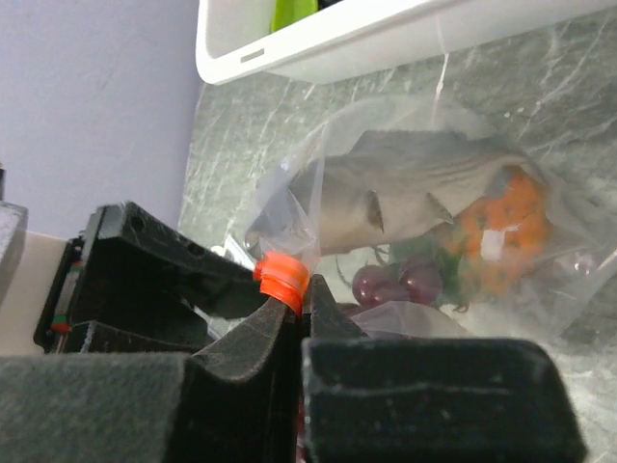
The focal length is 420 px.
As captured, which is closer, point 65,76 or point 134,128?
point 65,76

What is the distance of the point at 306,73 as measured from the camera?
434mm

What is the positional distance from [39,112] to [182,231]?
0.285 m

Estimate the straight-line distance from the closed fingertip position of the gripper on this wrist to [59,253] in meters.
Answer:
0.117

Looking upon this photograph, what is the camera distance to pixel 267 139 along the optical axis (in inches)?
22.79

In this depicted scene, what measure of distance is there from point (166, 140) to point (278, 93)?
11.40 inches

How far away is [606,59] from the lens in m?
0.275

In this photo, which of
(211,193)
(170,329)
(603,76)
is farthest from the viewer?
(211,193)

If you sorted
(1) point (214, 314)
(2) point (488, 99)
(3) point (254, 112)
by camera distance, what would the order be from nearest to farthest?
(1) point (214, 314) < (2) point (488, 99) < (3) point (254, 112)

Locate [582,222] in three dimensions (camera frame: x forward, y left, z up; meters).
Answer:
(0.280, -0.189, 0.006)

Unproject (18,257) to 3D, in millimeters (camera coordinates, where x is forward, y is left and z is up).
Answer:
(172, 118, -10)

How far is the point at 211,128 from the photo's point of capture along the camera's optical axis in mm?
704

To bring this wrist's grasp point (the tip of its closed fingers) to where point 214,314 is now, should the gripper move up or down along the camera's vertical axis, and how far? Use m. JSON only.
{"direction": "down", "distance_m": 0.030}

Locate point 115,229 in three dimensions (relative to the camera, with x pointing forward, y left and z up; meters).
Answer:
(0.188, 0.086, 0.001)

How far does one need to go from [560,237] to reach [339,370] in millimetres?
294

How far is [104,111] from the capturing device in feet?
2.248

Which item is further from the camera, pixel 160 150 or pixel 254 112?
pixel 160 150

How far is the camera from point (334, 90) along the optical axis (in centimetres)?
47.9

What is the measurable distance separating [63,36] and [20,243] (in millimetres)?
603

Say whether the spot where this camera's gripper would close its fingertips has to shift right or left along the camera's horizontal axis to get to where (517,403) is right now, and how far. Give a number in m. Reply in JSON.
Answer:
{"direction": "right", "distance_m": 0.017}

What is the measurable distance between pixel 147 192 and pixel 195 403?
777 millimetres

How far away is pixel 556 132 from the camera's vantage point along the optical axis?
0.298 meters

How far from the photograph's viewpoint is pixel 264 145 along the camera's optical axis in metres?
0.584

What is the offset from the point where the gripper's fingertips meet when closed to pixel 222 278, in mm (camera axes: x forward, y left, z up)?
(64, 43, -6)

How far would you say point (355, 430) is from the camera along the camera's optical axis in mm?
30

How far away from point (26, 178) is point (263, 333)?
697 millimetres
